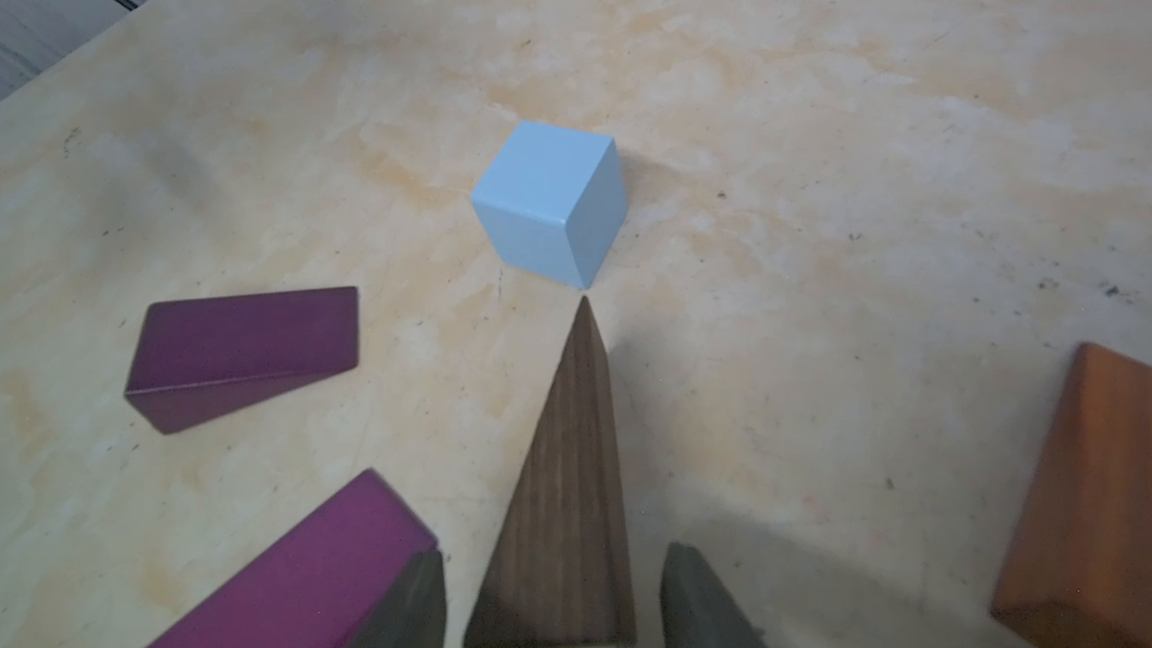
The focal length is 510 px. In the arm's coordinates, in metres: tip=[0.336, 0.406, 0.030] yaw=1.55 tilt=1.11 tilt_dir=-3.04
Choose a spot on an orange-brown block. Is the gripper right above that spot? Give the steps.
Orange-brown block: at (1148, 512)
Going straight down, the gripper lands at: (561, 561)
Error right in the image ≈ 0.096 m
Error up in the image ≈ 0.004 m
Image right, in the arm's axes = (cos(yaw), sin(yaw)) = (cos(1.55), sin(1.55)) = (0.021, 1.000)
Image up, in the arm's axes = (-sin(yaw), cos(yaw)) = (-1.000, 0.021)
Move = error right · image right + error up · image up = 0.096 · (0.021, 1.000) + 0.004 · (-1.000, 0.021) = (-0.002, 0.096) m
Goal = tip + move = (0.336, 0.406) + (-0.002, 0.096) = (0.334, 0.502) m
Length of the move = √((-0.002)² + 0.096²) = 0.096 m
Lined up (within 0.02 m)? 0.096 ≥ 0.02, so no
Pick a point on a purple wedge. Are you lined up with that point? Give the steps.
Purple wedge: at (281, 580)
Going straight down, the gripper lands at: (561, 561)
Error right in the image ≈ -0.059 m
Error up in the image ≈ -0.001 m
Image right, in the arm's axes = (cos(yaw), sin(yaw)) = (cos(1.55), sin(1.55)) = (0.021, 1.000)
Image up, in the arm's axes = (-sin(yaw), cos(yaw)) = (-1.000, 0.021)
Move = error right · image right + error up · image up = -0.059 · (0.021, 1.000) + (-0.001) · (-1.000, 0.021) = (0.000, -0.059) m
Goal = tip + move = (0.336, 0.406) + (0.000, -0.059) = (0.336, 0.347) m
Length of the move = √(0.000² + (-0.059)²) = 0.059 m
Lined up (within 0.02 m)? 0.059 ≥ 0.02, so no
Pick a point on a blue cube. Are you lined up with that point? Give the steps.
Blue cube: at (550, 201)
Going straight down, the gripper lands at: (561, 561)
Error right in the image ≈ 0.002 m
Error up in the image ≈ 0.070 m
Image right, in the arm's axes = (cos(yaw), sin(yaw)) = (cos(1.55), sin(1.55)) = (0.021, 1.000)
Image up, in the arm's axes = (-sin(yaw), cos(yaw)) = (-1.000, 0.021)
Move = error right · image right + error up · image up = 0.002 · (0.021, 1.000) + 0.070 · (-1.000, 0.021) = (-0.070, 0.003) m
Goal = tip + move = (0.336, 0.406) + (-0.070, 0.003) = (0.266, 0.409) m
Length of the move = √((-0.070)² + 0.003²) = 0.070 m
Lined up (within 0.02 m)? 0.070 ≥ 0.02, so no
